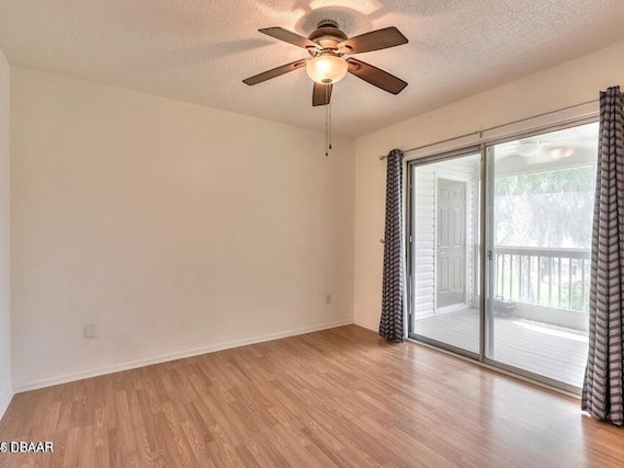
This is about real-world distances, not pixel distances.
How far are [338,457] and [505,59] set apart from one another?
2866 mm

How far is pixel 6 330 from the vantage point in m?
2.41

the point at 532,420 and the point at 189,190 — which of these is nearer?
the point at 532,420

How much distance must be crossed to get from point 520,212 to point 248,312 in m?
2.84

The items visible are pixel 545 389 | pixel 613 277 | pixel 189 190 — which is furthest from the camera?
pixel 189 190

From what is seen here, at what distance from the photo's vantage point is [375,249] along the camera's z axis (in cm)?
416

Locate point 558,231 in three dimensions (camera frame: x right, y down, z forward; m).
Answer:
(2.02, -0.02, 2.68)

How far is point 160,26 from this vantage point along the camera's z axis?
2060 mm

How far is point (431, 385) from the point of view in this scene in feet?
8.75

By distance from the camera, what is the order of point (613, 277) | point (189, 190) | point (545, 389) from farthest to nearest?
point (189, 190) → point (545, 389) → point (613, 277)

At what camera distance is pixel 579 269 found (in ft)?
8.50

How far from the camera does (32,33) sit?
2.12 m

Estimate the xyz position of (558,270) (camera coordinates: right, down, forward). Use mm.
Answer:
(2070, 304, 2753)

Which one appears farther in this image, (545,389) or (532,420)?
(545,389)

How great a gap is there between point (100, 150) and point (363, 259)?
121 inches

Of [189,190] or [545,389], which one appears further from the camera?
[189,190]

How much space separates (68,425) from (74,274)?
1157 mm

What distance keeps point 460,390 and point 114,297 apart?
2.97 meters

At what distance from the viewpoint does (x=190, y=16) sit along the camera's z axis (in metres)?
1.97

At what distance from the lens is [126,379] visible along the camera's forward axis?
2.78 metres

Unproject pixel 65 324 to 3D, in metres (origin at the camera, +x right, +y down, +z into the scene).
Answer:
(-2.00, 0.74, 2.73)

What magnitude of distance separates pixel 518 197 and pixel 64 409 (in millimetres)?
3899

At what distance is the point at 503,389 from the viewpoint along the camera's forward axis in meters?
2.57
